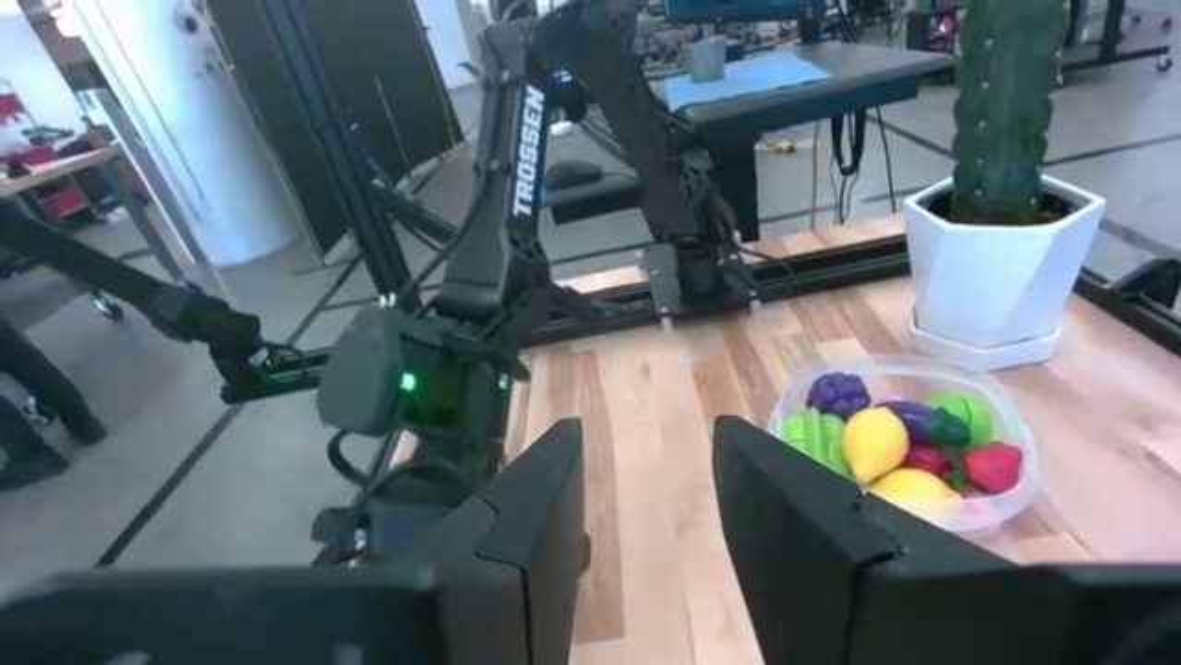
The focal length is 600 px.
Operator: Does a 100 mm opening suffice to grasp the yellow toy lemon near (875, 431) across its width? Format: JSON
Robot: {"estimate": true}
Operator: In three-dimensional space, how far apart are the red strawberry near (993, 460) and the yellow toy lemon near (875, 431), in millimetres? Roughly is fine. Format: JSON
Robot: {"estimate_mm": 72}
